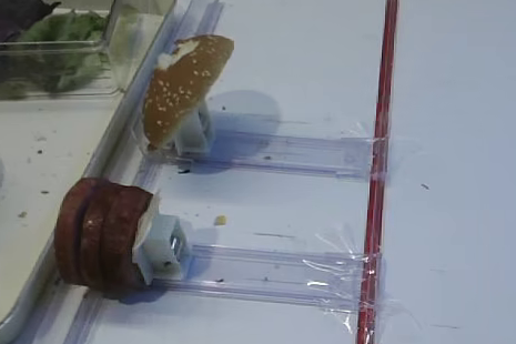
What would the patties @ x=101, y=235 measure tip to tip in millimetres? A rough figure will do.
63 millimeters

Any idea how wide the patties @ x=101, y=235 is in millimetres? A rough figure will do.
41 millimeters

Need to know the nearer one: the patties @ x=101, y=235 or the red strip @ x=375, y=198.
The patties

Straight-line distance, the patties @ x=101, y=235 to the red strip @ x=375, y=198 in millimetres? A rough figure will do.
181 millimeters

